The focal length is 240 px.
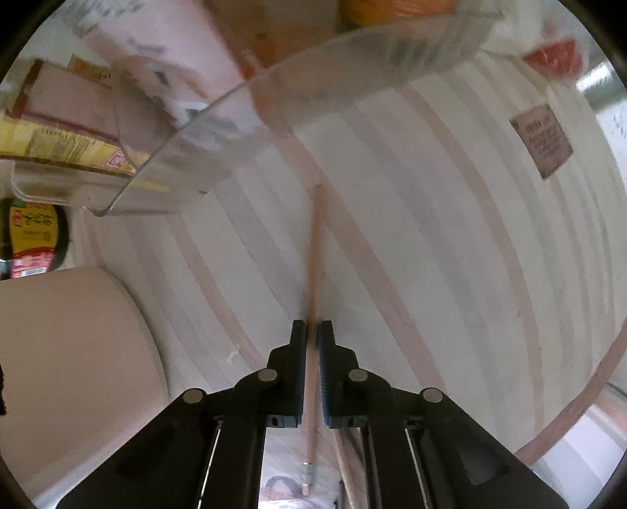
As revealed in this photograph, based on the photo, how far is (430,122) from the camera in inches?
4.90

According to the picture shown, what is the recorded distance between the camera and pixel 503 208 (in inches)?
4.81

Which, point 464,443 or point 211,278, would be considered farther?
point 211,278

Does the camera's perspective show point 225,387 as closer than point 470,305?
No

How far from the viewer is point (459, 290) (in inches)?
5.15

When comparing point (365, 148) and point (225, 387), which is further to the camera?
point (225, 387)

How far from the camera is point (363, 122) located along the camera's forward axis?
0.13 meters

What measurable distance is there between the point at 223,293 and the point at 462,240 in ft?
0.51

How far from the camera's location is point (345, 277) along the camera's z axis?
140 millimetres

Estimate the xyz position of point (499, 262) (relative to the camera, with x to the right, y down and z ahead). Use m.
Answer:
(0.122, -0.002, 0.125)

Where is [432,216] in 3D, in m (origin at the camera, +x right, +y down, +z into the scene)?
(0.070, -0.030, 0.130)

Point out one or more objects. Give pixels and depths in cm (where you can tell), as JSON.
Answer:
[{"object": "clear plastic container", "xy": [204, 129]}, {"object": "cream holder", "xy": [71, 352]}, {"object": "striped table", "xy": [451, 254], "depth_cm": 13.0}, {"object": "wooden chopstick", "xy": [316, 250], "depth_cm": 14.0}]

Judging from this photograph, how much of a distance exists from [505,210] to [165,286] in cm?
24.8

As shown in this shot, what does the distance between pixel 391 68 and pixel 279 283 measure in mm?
157

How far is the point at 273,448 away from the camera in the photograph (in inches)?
6.11

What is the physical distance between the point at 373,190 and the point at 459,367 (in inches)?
5.16

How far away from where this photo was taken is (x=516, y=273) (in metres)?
0.12

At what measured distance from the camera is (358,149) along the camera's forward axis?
0.435ft
